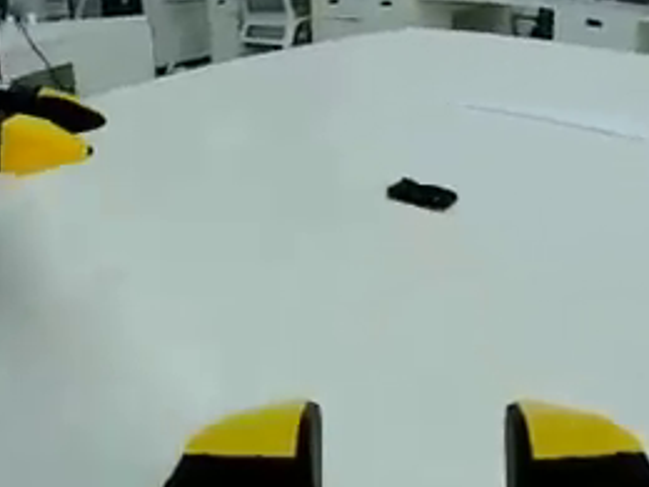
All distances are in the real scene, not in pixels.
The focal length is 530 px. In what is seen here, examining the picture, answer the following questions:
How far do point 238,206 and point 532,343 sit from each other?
0.206 m

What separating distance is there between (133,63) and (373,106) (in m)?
1.841

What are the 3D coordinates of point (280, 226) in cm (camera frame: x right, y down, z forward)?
(-2.6, -1.0, 31.2)

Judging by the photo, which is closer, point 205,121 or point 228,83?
point 205,121

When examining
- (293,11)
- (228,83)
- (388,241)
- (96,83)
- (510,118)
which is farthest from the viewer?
(293,11)

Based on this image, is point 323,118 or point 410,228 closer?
point 410,228

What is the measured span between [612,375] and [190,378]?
0.167 meters

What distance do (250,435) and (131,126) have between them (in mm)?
485

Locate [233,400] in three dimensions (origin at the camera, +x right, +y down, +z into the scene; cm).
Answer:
(-3.6, 5.9, 19.2)

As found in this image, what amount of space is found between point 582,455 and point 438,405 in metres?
0.102

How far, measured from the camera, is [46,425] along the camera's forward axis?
17.7 centimetres

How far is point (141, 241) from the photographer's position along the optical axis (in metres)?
0.305

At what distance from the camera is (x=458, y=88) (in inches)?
22.84

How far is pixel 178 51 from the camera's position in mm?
4490

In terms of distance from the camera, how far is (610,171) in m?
0.348

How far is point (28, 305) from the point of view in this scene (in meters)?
0.246

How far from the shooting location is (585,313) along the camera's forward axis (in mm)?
218

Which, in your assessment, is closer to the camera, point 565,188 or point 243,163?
point 565,188

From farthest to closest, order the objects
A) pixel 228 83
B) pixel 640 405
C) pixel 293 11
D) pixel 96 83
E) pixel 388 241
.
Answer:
pixel 293 11 > pixel 96 83 > pixel 228 83 > pixel 388 241 > pixel 640 405

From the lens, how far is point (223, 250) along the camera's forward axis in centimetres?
29.1

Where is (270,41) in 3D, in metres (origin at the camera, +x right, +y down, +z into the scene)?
(-0.386, -1.316, 3.288)

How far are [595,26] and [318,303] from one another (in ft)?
7.682

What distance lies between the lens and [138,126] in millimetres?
517
